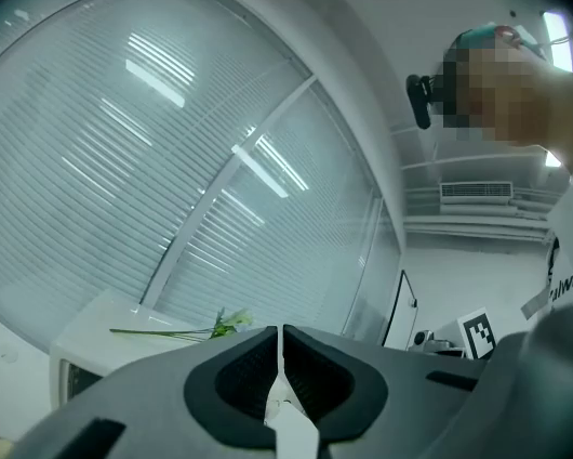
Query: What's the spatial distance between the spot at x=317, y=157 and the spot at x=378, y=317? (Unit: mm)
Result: Estimated: 1570 mm.
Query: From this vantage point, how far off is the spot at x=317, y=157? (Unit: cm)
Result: The spot at x=317, y=157 sits about 81.6 cm away.
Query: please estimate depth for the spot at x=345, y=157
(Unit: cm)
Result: Estimated at 100.8 cm.
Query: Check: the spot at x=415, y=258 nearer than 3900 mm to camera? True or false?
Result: True
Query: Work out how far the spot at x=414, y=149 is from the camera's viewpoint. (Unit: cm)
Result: The depth is 171.3 cm.
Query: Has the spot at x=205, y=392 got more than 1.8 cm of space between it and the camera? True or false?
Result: True
